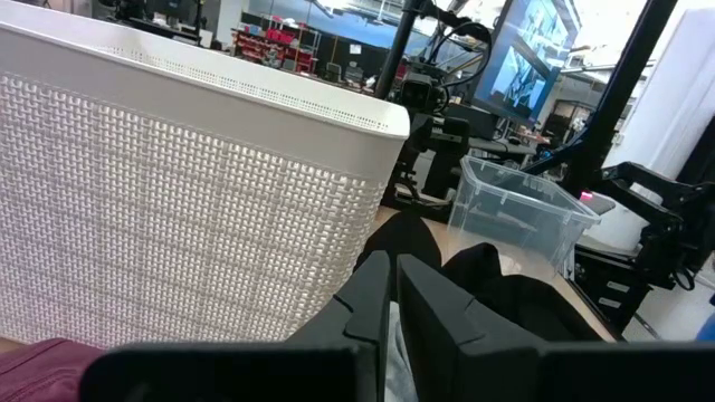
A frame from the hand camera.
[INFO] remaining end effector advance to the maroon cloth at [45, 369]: 7 cm
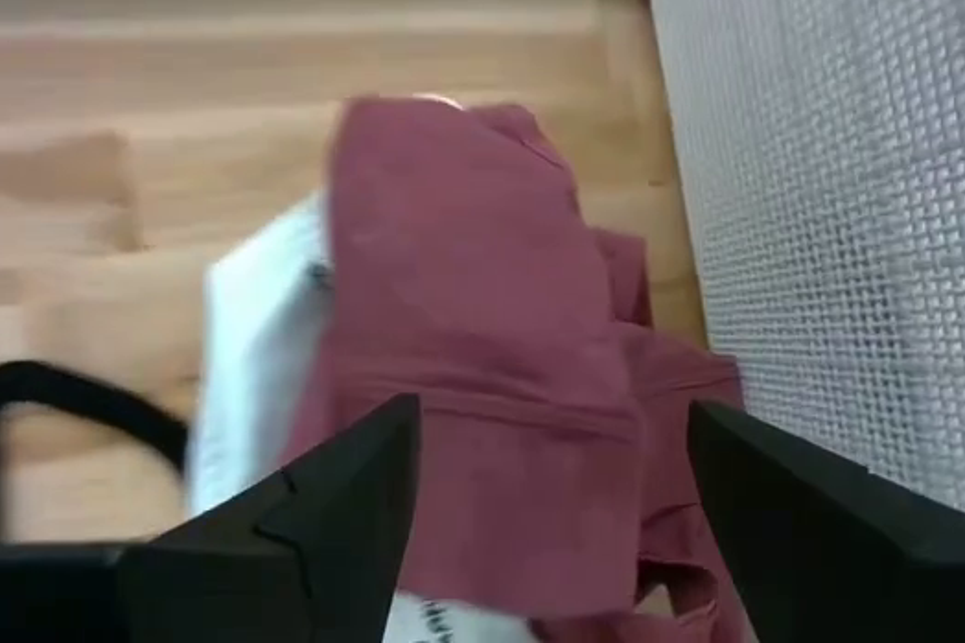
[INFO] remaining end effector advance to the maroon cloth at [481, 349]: 4 cm
